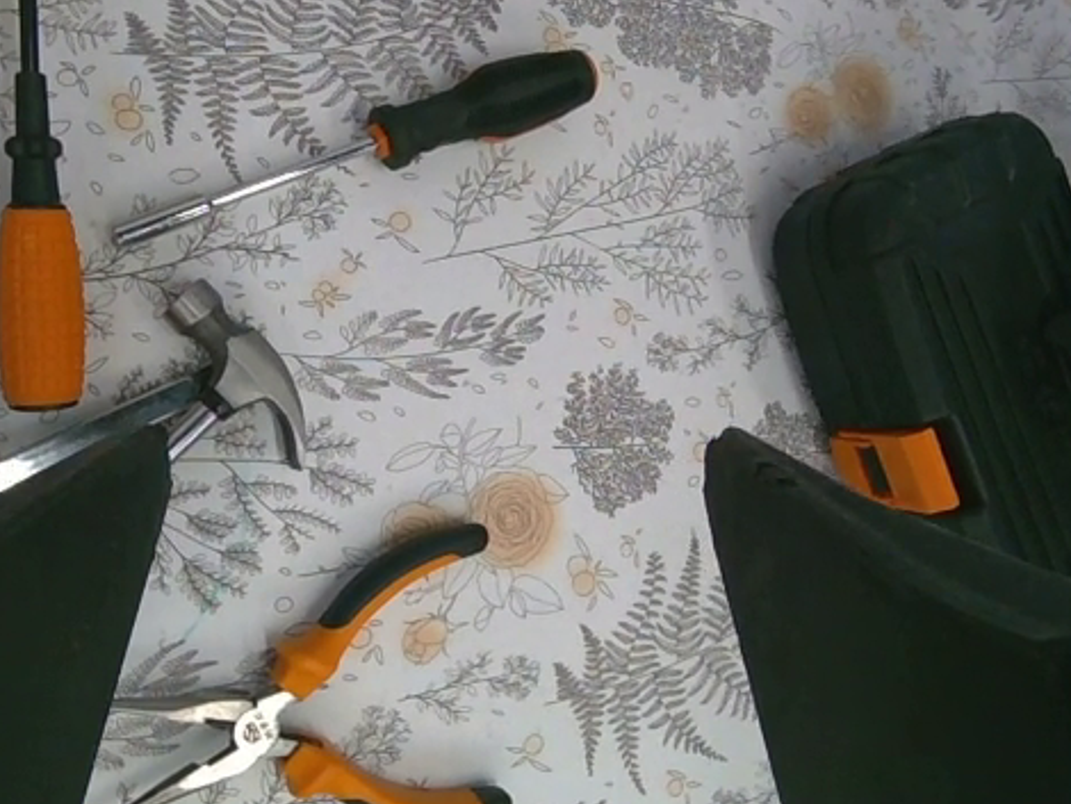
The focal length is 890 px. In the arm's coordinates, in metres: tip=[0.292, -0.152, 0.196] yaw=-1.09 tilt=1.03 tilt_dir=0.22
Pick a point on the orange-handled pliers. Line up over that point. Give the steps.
Orange-handled pliers: at (315, 657)
Going straight down, the gripper lands at: (237, 432)
Offset right in the image ≈ 0.024 m
Offset up in the image ≈ -0.077 m
Image right, in the arm's axes = (cos(yaw), sin(yaw)) = (cos(-1.09), sin(-1.09)) = (0.462, -0.887)
Image up, in the arm's axes = (-sin(yaw), cos(yaw)) = (0.887, 0.462)
Move = offset right · image right + offset up · image up = 0.024 · (0.462, -0.887) + (-0.077) · (0.887, 0.462) = (-0.057, -0.057) m
New position = tip + move = (0.292, -0.152) + (-0.057, -0.057) = (0.235, -0.209) m
Distance to move = √((-0.057)² + (-0.057)²) = 0.081 m
Lined up before moving (within 0.02 m)? 0.081 ≥ 0.02, so no
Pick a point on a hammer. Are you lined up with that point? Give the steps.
Hammer: at (240, 374)
Going straight down, the gripper lands at: (237, 432)
Offset right in the image ≈ -0.002 m
Offset up in the image ≈ 0.019 m
Image right, in the arm's axes = (cos(yaw), sin(yaw)) = (cos(-1.09), sin(-1.09)) = (0.462, -0.887)
Image up, in the arm's axes = (-sin(yaw), cos(yaw)) = (0.887, 0.462)
Move = offset right · image right + offset up · image up = -0.002 · (0.462, -0.887) + 0.019 · (0.887, 0.462) = (0.016, 0.011) m
New position = tip + move = (0.292, -0.152) + (0.016, 0.011) = (0.308, -0.141) m
Distance to move = √(0.016² + 0.011²) = 0.019 m
Lined up (within 0.02 m)? 0.019 < 0.02, so yes
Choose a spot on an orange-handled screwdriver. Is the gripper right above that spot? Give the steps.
Orange-handled screwdriver: at (42, 297)
Going straight down, the gripper lands at: (237, 432)
Offset right in the image ≈ -0.065 m
Offset up in the image ≈ 0.041 m
Image right, in the arm's axes = (cos(yaw), sin(yaw)) = (cos(-1.09), sin(-1.09)) = (0.462, -0.887)
Image up, in the arm's axes = (-sin(yaw), cos(yaw)) = (0.887, 0.462)
Move = offset right · image right + offset up · image up = -0.065 · (0.462, -0.887) + 0.041 · (0.887, 0.462) = (0.006, 0.077) m
New position = tip + move = (0.292, -0.152) + (0.006, 0.077) = (0.298, -0.075) m
Distance to move = √(0.006² + 0.077²) = 0.077 m
Lined up (within 0.02 m)? 0.077 ≥ 0.02, so no
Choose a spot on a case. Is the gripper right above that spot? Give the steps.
Case: at (996, 345)
Going straight down, the gripper lands at: (237, 432)
Offset right in the image ≈ 0.309 m
Offset up in the image ≈ 0.035 m
Image right, in the arm's axes = (cos(yaw), sin(yaw)) = (cos(-1.09), sin(-1.09)) = (0.462, -0.887)
Image up, in the arm's axes = (-sin(yaw), cos(yaw)) = (0.887, 0.462)
Move = offset right · image right + offset up · image up = 0.309 · (0.462, -0.887) + 0.035 · (0.887, 0.462) = (0.174, -0.258) m
New position = tip + move = (0.292, -0.152) + (0.174, -0.258) = (0.466, -0.410) m
Distance to move = √(0.174² + (-0.258)²) = 0.311 m
Lined up (within 0.02 m)? 0.311 ≥ 0.02, so no
